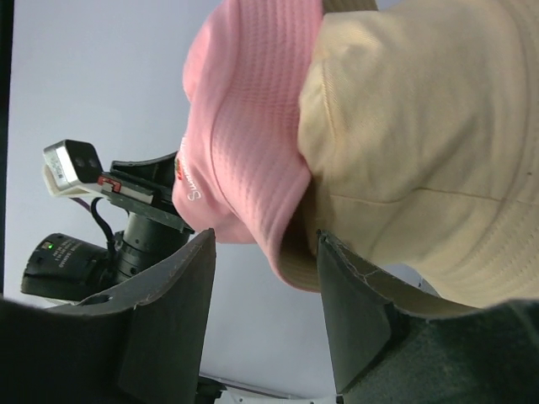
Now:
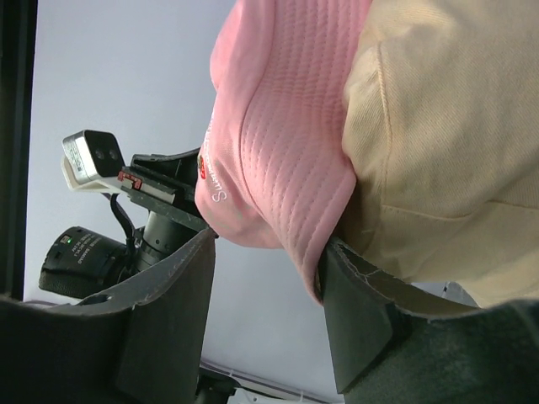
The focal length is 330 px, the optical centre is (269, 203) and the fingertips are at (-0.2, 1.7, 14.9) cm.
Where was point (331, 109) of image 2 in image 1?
[291, 117]
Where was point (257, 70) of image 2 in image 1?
[225, 82]
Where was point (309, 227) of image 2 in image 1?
[272, 214]
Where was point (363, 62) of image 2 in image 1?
[312, 76]
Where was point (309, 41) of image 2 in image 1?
[270, 57]
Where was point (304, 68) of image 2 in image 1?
[266, 81]
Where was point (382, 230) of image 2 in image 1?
[333, 217]
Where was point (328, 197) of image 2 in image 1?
[287, 188]
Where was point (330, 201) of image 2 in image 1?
[289, 192]
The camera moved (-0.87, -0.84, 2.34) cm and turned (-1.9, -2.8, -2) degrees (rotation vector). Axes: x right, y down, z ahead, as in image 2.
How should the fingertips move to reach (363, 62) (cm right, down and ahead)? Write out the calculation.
Match in image 1: (312, 76)
Lens distortion: small
Corrected for the turn = (312, 76) rotated by (1.9, 2.8, 2) degrees = (334, 64)
Shift in x = 334 - 363 = -29 px
Pixels from centre = 334 - 269 = 65 px
Depth = (focal length * move right - pixels from centre * move ahead) / shift = (330 * (-0.87) - 65 * 2.34) / (-29) = (-287.1 - 152.1) / (-29) = -439.2 / (-29) = 15.1 cm
Right of the camera = (x - centre x) * depth / focal length = (363 - 269) * 15.1 / 330 = 4.3 cm
Down from the camera = (y - centre y) * depth / focal length = (62 - 203) * 15.1 / 330 = -6.5 cm
Offset = (right, down, depth) - fingertips = (4.3, -6.5, 15.1) - (-0.2, 1.7, 14.9) = (4.5, -8.2, 0.2) cm
Between the fingers? no
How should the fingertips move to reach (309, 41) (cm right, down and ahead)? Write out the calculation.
Match in image 1: (270, 57)
Lens distortion: small, but the parallax is too slight for a reliable depth
Depth ~ 16.4 cm
Right of the camera = (x - centre x) * depth / focal length = (309 - 269) * 16.4 / 330 = 2.0 cm
Down from the camera = (y - centre y) * depth / focal length = (41 - 203) * 16.4 / 330 = -8.1 cm
Offset = (right, down, depth) - fingertips = (2.0, -8.1, 16.4) - (-0.2, 1.7, 14.9) = (2.2, -9.8, 1.5) cm
Between the fingers? no
